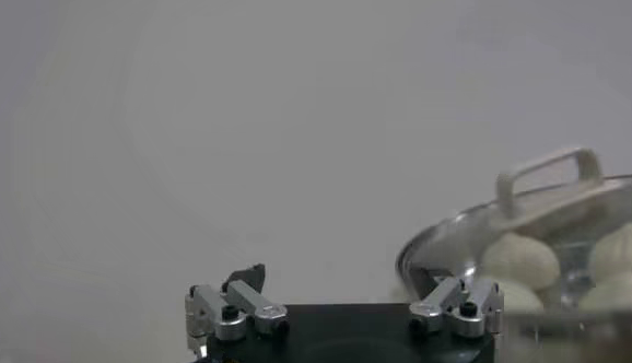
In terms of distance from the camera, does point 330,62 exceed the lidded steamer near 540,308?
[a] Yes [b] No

[a]

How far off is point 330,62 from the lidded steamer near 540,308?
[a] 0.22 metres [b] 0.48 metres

[b]

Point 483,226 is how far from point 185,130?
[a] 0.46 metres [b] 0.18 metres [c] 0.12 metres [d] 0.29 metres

[a]

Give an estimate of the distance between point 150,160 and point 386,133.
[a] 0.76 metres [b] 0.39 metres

[b]

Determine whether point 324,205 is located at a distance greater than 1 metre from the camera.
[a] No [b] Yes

[a]

